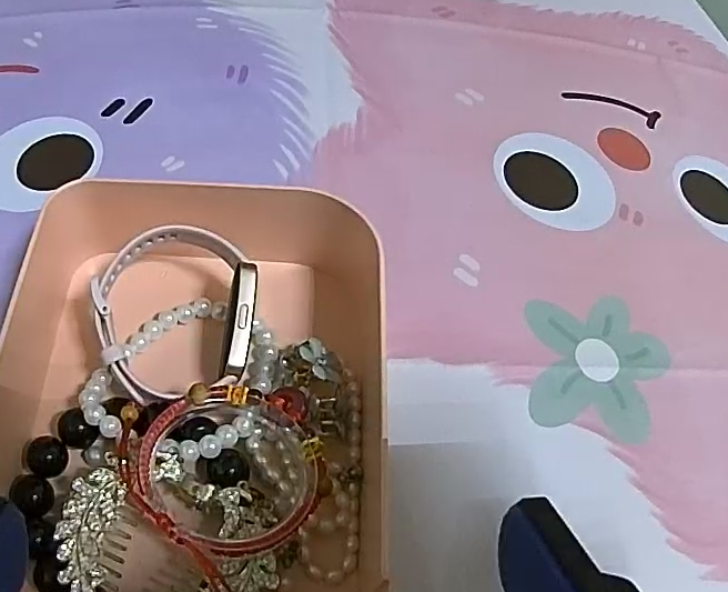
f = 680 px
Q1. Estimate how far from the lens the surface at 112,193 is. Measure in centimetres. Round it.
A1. around 25 centimetres

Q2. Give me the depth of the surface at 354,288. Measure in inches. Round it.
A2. around 11 inches

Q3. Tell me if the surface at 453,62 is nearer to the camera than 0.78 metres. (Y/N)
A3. Y

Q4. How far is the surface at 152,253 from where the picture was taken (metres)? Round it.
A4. around 0.28 metres

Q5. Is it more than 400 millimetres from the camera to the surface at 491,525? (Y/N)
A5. N

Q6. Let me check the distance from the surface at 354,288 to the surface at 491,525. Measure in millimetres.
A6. around 106 millimetres

